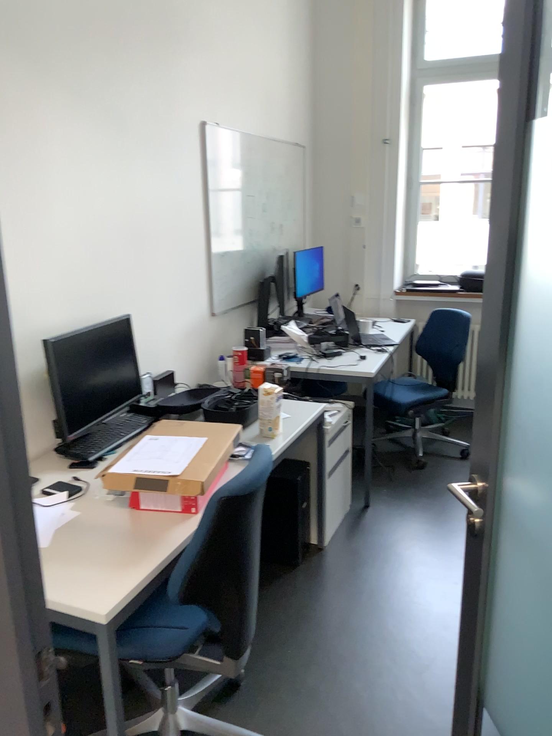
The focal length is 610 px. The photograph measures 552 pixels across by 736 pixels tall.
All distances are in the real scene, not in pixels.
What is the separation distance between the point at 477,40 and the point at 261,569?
4.03 meters

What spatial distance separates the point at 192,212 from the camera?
3.12 meters

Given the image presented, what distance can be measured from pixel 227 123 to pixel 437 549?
247 cm

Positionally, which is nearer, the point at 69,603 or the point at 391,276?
the point at 69,603

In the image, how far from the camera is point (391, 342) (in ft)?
13.0

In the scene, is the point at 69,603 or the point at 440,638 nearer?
the point at 69,603

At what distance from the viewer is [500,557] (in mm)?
1293

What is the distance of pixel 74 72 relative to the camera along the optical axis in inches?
88.7

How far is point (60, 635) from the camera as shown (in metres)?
1.65

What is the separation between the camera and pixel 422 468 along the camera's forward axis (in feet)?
12.6

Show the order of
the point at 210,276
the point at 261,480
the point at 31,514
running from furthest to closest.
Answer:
1. the point at 210,276
2. the point at 261,480
3. the point at 31,514

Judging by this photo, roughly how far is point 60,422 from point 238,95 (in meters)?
2.18

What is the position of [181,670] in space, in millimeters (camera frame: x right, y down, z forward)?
(-331, 1094, 2156)

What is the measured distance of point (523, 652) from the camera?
1194mm

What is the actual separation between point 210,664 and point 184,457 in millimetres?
732

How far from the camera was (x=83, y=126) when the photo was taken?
231cm

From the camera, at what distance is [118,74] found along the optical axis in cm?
248

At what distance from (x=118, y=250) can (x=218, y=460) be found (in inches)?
43.8

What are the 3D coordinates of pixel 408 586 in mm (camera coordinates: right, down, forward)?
(575, 976, 2631)

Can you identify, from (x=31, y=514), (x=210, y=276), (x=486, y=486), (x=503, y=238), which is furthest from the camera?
(x=210, y=276)

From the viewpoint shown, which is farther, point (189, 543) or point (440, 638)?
point (440, 638)

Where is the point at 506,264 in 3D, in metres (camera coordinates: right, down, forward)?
(0.44, -0.18, 1.16)

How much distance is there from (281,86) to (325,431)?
2.43 metres
